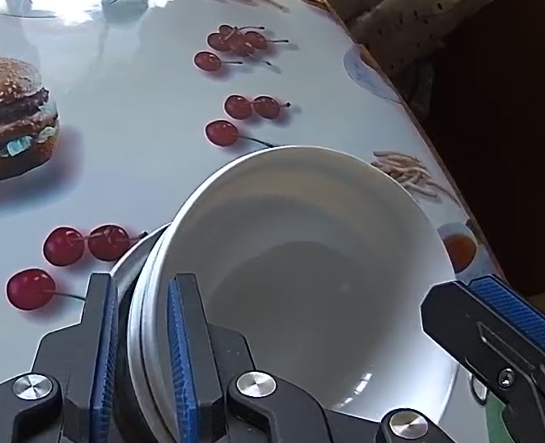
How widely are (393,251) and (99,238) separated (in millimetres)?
125

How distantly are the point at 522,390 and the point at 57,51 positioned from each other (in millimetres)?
270

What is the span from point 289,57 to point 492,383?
268mm

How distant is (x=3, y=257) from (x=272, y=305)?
0.374 feet

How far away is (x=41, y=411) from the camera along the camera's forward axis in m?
0.071

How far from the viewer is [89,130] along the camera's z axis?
0.769 ft

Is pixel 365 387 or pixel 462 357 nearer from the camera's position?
pixel 462 357

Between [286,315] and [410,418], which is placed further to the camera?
[286,315]

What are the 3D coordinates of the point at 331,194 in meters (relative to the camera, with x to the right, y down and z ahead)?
(0.020, -0.009, 0.165)

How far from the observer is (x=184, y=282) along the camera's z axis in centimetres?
11.4

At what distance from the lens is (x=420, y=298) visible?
0.553 feet

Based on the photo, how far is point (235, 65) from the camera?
0.309m

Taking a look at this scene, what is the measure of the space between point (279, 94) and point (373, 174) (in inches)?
6.48

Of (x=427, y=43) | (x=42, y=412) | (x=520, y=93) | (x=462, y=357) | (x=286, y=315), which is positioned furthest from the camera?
(x=520, y=93)

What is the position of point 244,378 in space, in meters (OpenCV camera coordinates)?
(-0.004, 0.027, 0.084)

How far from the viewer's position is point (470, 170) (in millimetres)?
1008

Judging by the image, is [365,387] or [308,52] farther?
[308,52]

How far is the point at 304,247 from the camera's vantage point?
16.6cm

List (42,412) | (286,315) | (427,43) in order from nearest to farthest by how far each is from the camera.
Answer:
(42,412) → (286,315) → (427,43)

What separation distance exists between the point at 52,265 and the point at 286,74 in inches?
8.05

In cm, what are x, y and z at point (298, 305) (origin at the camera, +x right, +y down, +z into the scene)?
(1.0, 2.8, 16.7)

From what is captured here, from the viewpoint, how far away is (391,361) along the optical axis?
166 millimetres

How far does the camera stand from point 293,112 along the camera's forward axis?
311 mm
